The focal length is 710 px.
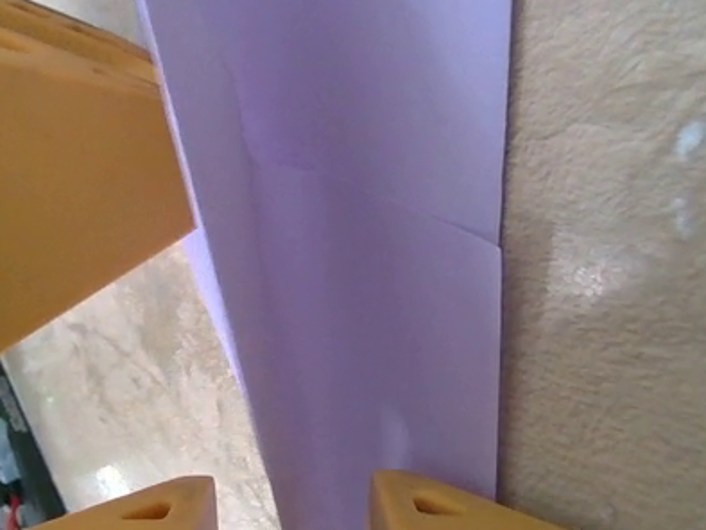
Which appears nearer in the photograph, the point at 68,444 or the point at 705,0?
the point at 705,0

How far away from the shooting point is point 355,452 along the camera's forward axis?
0.102 m

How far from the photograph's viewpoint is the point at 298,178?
9.4 centimetres

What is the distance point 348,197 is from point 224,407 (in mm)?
78

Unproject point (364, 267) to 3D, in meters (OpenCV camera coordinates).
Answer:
(0.001, 0.000, 0.091)

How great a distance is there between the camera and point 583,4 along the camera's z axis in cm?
6.5

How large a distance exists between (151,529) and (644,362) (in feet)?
0.172

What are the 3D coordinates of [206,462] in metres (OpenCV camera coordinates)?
(-0.035, 0.047, 0.167)

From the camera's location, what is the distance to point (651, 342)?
0.223ft

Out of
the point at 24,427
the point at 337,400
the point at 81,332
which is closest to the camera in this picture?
the point at 337,400

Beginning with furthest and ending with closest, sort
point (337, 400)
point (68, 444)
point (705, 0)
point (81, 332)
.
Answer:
point (68, 444) → point (81, 332) → point (337, 400) → point (705, 0)

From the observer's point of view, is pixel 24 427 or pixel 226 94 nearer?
pixel 226 94

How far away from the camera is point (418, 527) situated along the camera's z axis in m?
0.077

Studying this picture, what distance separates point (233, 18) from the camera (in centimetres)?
9.4

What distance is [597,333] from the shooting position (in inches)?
2.84

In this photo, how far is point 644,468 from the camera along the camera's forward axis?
0.072 m

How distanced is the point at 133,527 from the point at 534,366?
0.047 m

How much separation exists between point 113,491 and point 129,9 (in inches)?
6.97

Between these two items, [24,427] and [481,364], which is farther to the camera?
[24,427]

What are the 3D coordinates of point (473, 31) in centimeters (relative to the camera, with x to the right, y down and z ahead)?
(1.2, -2.4, 7.3)

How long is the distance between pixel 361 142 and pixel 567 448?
1.65 inches

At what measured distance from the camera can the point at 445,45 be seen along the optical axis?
0.248 ft
